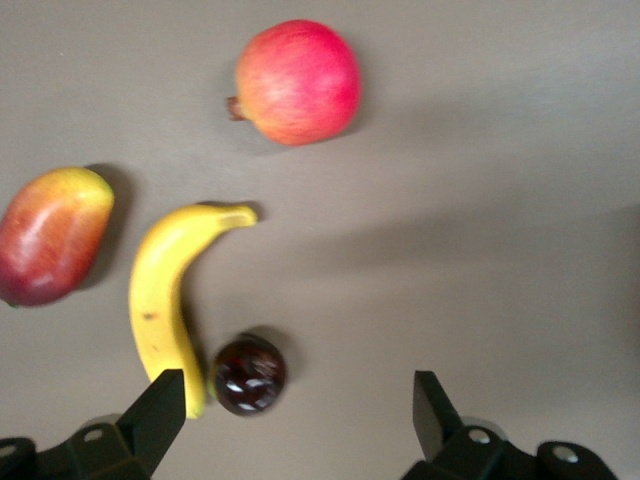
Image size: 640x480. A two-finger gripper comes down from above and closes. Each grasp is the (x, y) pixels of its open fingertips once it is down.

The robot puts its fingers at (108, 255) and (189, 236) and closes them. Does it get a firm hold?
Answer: No

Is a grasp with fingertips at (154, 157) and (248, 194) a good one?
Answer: No

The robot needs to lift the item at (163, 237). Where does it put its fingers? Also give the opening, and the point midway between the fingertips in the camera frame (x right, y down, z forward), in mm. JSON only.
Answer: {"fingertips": [[118, 295], [216, 281]], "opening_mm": 85, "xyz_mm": [-128, 36, 316]}

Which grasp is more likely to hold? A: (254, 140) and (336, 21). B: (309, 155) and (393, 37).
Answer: A

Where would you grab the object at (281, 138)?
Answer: [[242, 132], [355, 45]]

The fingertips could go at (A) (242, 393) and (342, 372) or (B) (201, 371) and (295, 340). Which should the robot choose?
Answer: B

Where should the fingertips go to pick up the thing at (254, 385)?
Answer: [[204, 349], [298, 385]]

